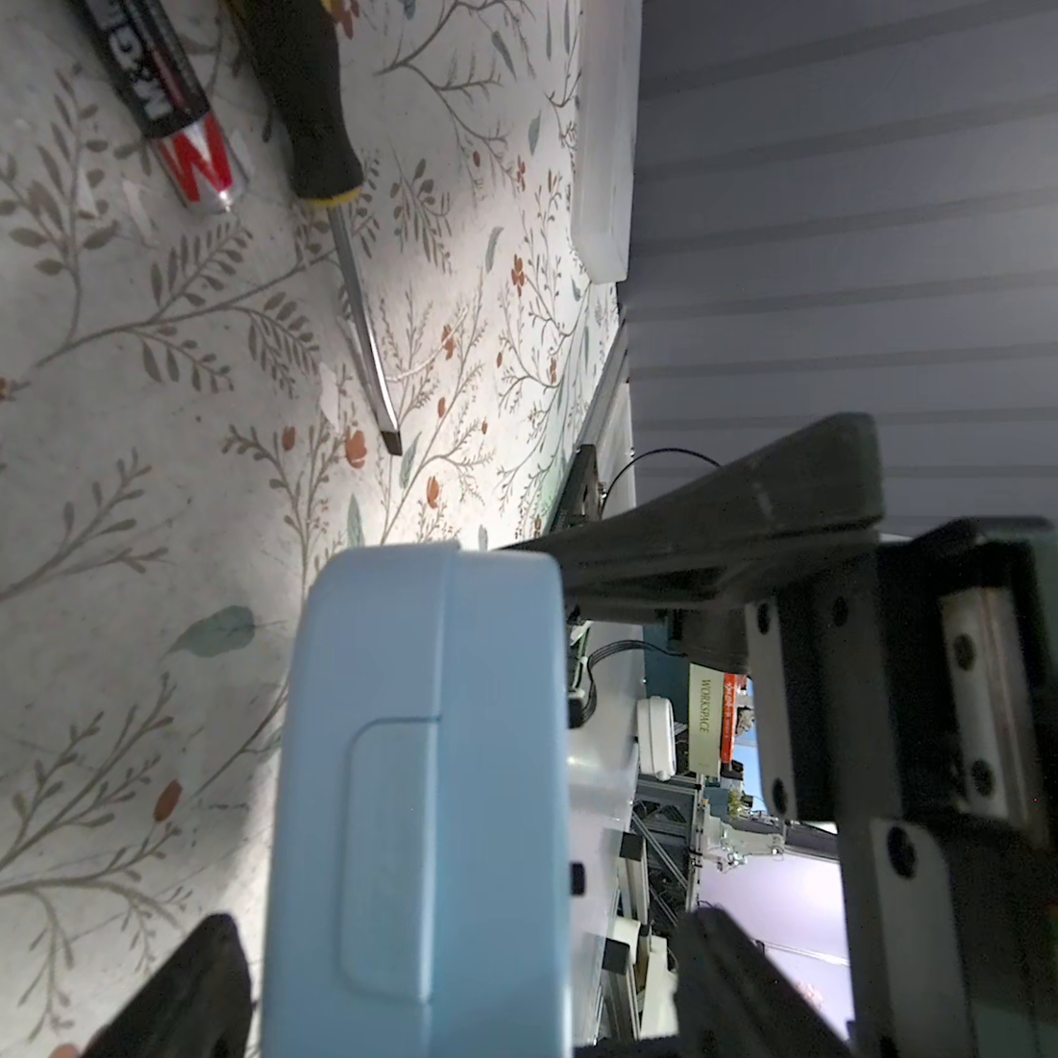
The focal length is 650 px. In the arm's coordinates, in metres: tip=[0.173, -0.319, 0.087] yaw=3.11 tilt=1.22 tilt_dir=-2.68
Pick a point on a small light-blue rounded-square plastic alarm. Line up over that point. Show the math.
Small light-blue rounded-square plastic alarm: at (414, 798)
Going straight down, the gripper lands at: (110, 860)
Error right in the picture ≈ -0.020 m (as if seen from straight overhead; perspective puts the point's pixel right of the landing spot)
Error up in the picture ≈ 0.026 m
Picture right, in the arm's axes = (cos(yaw), sin(yaw)) = (cos(3.11), sin(3.11)) = (-1.000, 0.032)
Picture up, in the arm's axes = (-sin(yaw), cos(yaw)) = (-0.032, -1.000)
Move = error right × picture right + error up × picture up = -0.020 × (-1.000, 0.032) + 0.026 × (-0.032, -1.000) = (0.019, -0.027) m
New position = tip + move = (0.173, -0.319) + (0.019, -0.027) = (0.192, -0.346) m
Length of the move = √(0.019² + (-0.027)²) = 0.033 m
Lined up to begin with (within 0.02 m)? 0.033 ≥ 0.02, so no
